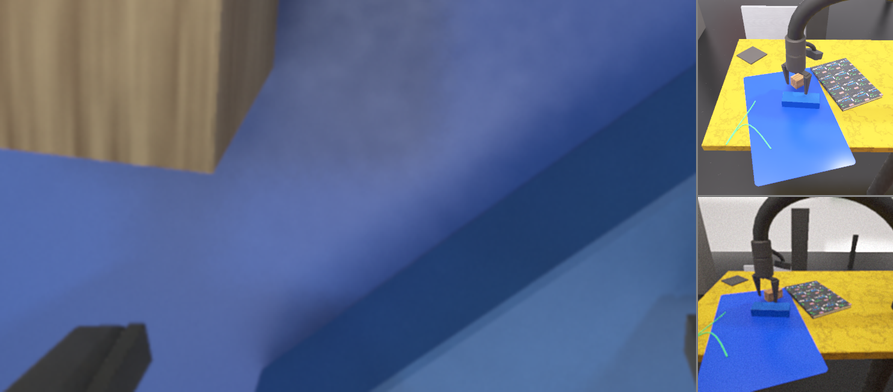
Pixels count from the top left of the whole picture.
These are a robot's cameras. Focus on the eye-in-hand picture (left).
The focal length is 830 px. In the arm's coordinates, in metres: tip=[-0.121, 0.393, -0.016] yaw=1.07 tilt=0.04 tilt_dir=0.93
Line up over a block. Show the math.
Block: at (597, 264)
Going straight down, the gripper lands at: (423, 202)
Gap right in the image: about 0.025 m
Gap up in the image: about 0.006 m (measured parallel to the ground, though from here the point appears below the landing spot)
Image right, in the arm's axes = (cos(yaw), sin(yaw)) = (cos(1.07), sin(1.07)) = (0.480, 0.877)
Image up, in the arm's axes = (-sin(yaw), cos(yaw)) = (-0.877, 0.480)
Move = gap right * image right + gap up * image up = 0.025 * (0.480, 0.877) + 0.006 * (-0.877, 0.480) = (0.007, 0.025) m
Goal = tip + move = (-0.121, 0.393) + (0.007, 0.025) = (-0.114, 0.418) m
Distance to move = sqrt(0.007^2 + 0.025^2) = 0.026 m
Lined up to begin with (within 0.02 m)? 0.026 >= 0.02, so no
